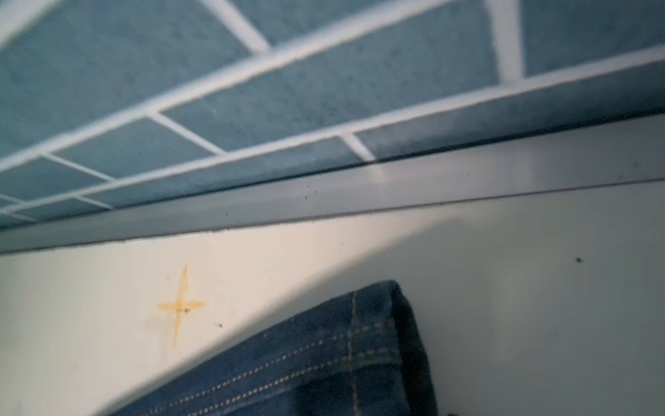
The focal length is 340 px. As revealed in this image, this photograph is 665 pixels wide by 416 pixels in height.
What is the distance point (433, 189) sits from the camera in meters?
0.130

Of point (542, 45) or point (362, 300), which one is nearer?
point (542, 45)

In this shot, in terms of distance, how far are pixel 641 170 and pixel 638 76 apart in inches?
1.00

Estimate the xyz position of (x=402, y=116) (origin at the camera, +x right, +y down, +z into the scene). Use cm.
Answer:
(2.6, -3.1, 12.9)

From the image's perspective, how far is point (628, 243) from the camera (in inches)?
3.36

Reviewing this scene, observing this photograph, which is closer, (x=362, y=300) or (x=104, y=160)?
(x=362, y=300)

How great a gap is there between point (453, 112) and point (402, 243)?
47 millimetres

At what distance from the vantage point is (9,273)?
0.913ft

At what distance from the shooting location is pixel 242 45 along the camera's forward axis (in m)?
0.107

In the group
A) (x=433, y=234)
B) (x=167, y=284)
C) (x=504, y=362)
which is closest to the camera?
(x=504, y=362)

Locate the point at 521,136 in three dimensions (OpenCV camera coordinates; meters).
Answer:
(0.073, -0.025, 0.130)

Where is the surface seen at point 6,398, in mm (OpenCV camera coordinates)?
(-207, 114, 225)

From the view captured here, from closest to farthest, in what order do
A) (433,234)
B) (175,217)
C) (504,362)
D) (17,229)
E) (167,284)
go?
1. (504,362)
2. (433,234)
3. (167,284)
4. (175,217)
5. (17,229)

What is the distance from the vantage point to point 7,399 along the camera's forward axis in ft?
0.734

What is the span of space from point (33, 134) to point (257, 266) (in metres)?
0.122

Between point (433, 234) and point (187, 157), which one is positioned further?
point (187, 157)

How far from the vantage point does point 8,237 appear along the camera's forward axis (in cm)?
33.7

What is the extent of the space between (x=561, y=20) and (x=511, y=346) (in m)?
0.079

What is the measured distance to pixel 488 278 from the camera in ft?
0.327

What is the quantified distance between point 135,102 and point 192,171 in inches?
2.30

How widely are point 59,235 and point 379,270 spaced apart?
0.922 ft

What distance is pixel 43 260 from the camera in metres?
0.256

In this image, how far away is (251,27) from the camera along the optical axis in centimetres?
10.0
